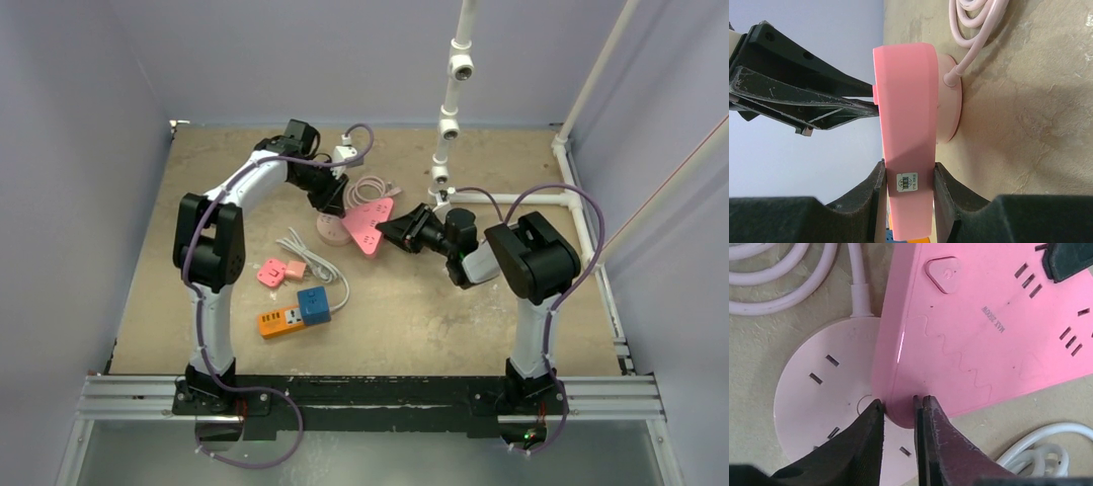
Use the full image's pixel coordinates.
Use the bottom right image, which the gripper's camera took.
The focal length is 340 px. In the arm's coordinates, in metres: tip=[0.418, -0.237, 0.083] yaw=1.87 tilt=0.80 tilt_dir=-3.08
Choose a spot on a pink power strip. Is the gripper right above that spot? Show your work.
Pink power strip: pixel (978, 312)
Spot straight below the gripper: (905, 402)
Offset right in the image ≈ 0.032 m
Offset up in the image ≈ 0.038 m
Image right, in the arm's axes = (cos(yaw), sin(yaw)) = (cos(1.87), sin(1.87)) = (-0.295, 0.956)
Image up, in the arm's axes = (-sin(yaw), cos(yaw)) = (-0.956, -0.295)
Move = offset right · image right + offset up · image up = 0.032 · (-0.295, 0.956) + 0.038 · (-0.956, -0.295) = (-0.046, 0.019) m
Goal = tip + move = (0.418, -0.237) + (-0.046, 0.019) = (0.372, -0.218) m
Distance to move = √((-0.046)² + 0.019²) = 0.050 m
Lined up (within 0.02 m)? 0.050 ≥ 0.02, so no
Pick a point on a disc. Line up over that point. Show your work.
Disc: pixel (819, 399)
Spot straight below the gripper: (905, 402)
Offset right in the image ≈ -0.039 m
Offset up in the image ≈ -0.013 m
Image right, in the arm's axes = (cos(yaw), sin(yaw)) = (cos(1.87), sin(1.87)) = (-0.295, 0.956)
Image up, in the arm's axes = (-sin(yaw), cos(yaw)) = (-0.956, -0.295)
Move = offset right · image right + offset up · image up = -0.039 · (-0.295, 0.956) + (-0.013) · (-0.956, -0.295) = (0.024, -0.033) m
Goal = tip + move = (0.418, -0.237) + (0.024, -0.033) = (0.442, -0.270) m
Distance to move = √(0.024² + (-0.033)²) = 0.041 m
Lined up to begin with (within 0.02 m)? 0.041 ≥ 0.02, so no
